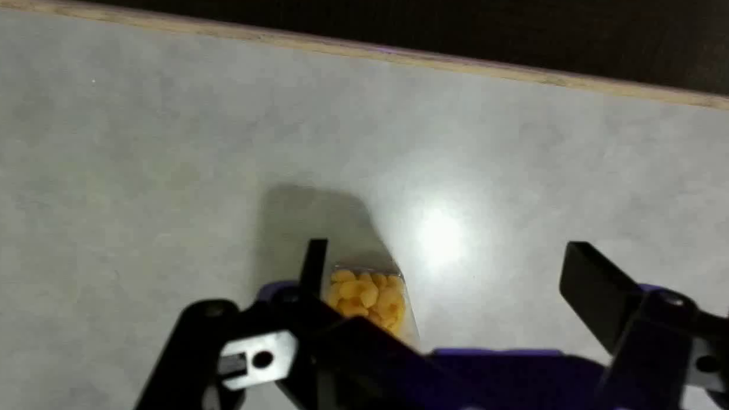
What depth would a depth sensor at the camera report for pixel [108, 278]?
Approximately 0.477 m

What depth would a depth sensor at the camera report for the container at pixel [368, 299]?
Approximately 0.428 m

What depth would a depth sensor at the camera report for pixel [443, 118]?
Approximately 0.412 m

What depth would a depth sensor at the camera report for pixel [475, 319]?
Approximately 0.512 m

